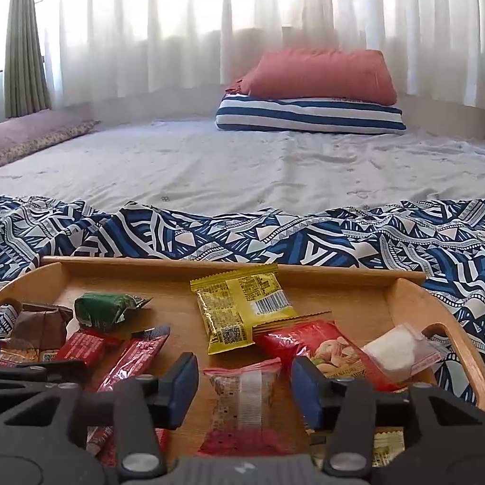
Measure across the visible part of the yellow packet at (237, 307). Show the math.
Actual size: about 6.5 cm
Edges: (202, 317), (285, 294)
Size in the image = sqrt((285 - 202)^2 + (317 - 294)^2) = 86 px
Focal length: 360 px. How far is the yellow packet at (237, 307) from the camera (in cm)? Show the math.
Distance from the camera = focal length * actual size / size in the image = 360 * 6.5 / 86 = 27.2 cm
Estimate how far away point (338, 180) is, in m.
0.606
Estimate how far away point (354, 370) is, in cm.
18.2
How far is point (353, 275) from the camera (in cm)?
30.3
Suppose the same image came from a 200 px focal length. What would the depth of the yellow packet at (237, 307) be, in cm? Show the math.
Distance from the camera = focal length * actual size / size in the image = 200 * 6.5 / 86 = 15.1 cm
